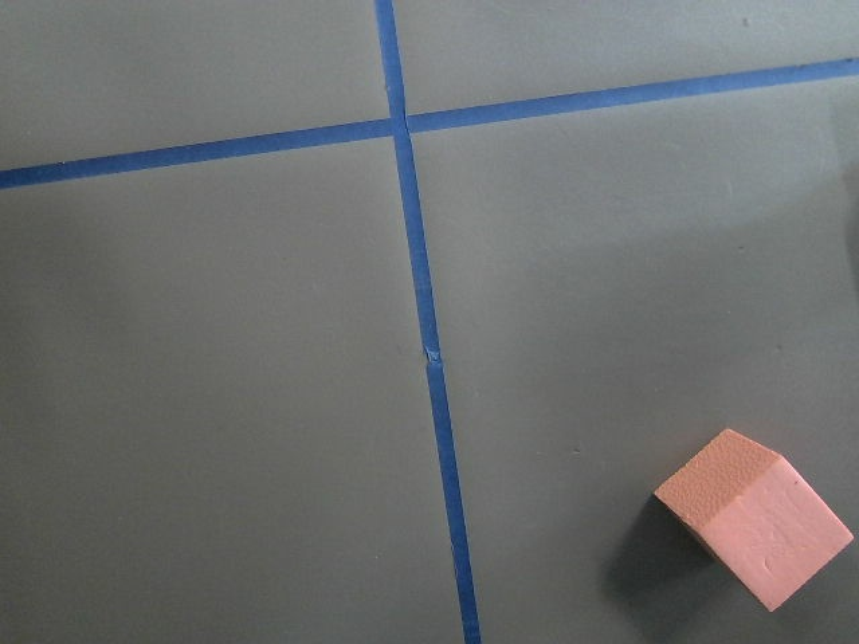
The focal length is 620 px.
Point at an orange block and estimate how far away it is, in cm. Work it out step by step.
Pixel: (738, 495)
Endpoints: (714, 553), (797, 473)
Size in the image = √((797 - 714)² + (553 - 473)²) = 115 px
Actual size ≈ 5.9 cm
Depth = focal length · actual size / size in the image = 620 · 5.9 / 115 = 31.8 cm
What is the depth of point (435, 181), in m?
0.355
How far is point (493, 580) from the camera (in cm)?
37.4
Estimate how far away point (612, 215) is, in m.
0.361
